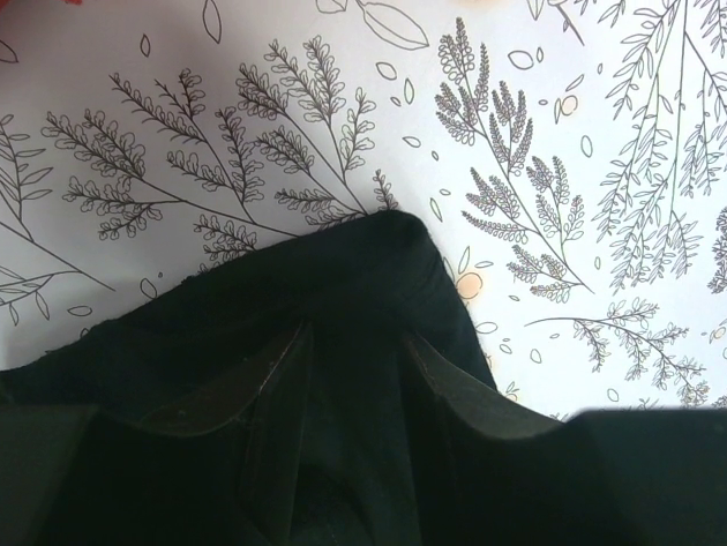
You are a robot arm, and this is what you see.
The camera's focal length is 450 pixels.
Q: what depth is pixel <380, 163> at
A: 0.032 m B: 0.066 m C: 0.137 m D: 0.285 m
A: C
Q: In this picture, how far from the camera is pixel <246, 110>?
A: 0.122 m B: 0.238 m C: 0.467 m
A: A
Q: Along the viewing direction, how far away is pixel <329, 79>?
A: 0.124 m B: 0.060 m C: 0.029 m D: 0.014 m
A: A
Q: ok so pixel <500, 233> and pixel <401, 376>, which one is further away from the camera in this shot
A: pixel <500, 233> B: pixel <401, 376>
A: A
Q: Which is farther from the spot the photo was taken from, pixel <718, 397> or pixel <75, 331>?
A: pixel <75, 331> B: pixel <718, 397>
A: B
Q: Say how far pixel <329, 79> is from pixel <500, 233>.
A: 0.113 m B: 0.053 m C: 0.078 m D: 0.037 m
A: C
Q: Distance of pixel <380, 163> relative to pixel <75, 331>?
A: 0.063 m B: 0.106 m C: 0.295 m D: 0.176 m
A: B
